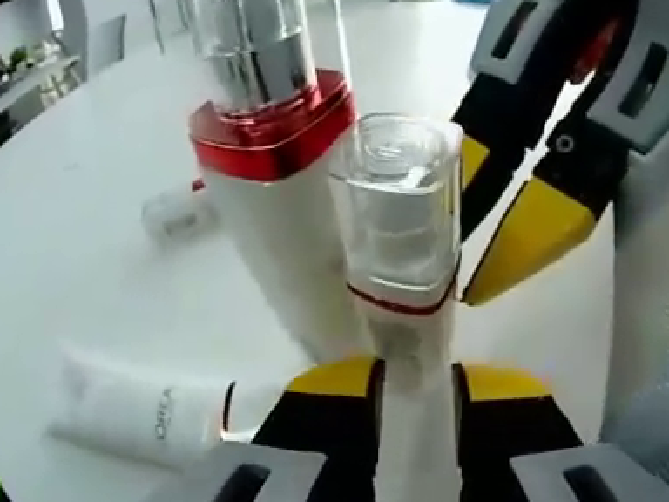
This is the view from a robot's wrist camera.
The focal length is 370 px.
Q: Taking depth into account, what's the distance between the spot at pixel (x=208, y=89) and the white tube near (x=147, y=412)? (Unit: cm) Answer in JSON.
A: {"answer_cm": 14.0}
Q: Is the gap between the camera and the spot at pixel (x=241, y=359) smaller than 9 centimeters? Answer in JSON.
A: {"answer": false}
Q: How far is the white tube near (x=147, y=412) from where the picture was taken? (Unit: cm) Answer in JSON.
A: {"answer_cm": 14.3}
